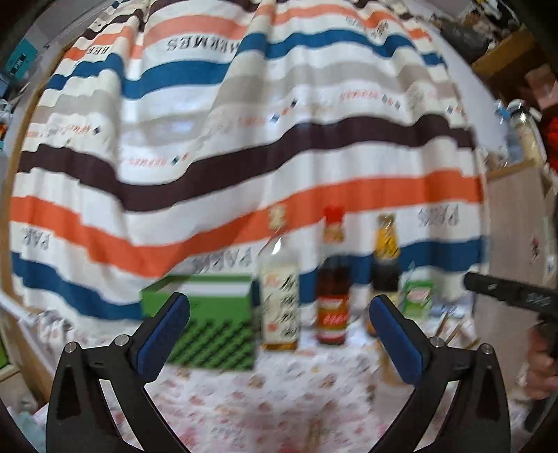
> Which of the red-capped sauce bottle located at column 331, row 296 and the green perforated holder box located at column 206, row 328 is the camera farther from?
the red-capped sauce bottle
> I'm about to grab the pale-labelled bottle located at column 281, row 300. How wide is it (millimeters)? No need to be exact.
66 millimeters
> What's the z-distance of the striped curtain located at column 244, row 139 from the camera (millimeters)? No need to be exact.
361 millimeters
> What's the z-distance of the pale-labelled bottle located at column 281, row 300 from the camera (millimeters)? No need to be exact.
340 millimeters
